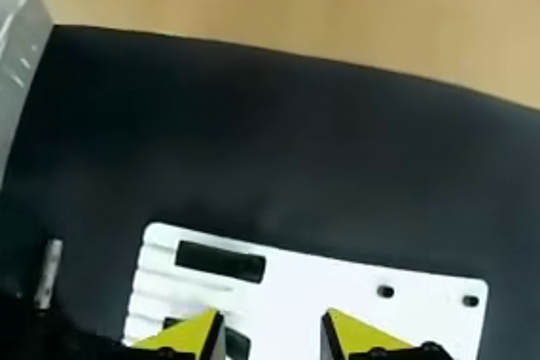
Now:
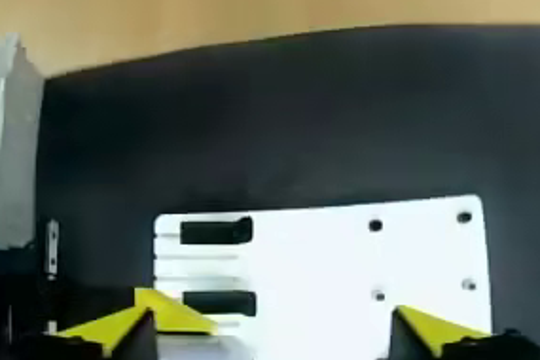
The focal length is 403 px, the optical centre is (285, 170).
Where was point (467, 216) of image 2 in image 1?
[473, 301]
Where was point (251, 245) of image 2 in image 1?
[257, 286]
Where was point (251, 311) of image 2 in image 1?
[242, 358]
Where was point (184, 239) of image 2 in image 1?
[180, 260]
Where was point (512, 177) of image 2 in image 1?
[520, 268]
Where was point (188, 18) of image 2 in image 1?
out of view
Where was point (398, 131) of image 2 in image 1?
[427, 197]
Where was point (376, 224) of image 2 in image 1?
[387, 290]
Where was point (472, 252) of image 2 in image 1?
[468, 335]
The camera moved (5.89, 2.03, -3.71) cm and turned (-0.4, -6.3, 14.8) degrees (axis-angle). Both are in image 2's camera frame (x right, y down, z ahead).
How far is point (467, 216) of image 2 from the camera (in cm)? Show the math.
Match in image 1: (473, 301)
Lens distortion: too large to triangulate
Depth ≈ 32.1 cm
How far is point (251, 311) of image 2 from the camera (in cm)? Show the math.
Match in image 1: (242, 358)
Lens distortion: too large to triangulate
Depth ≈ 30.0 cm
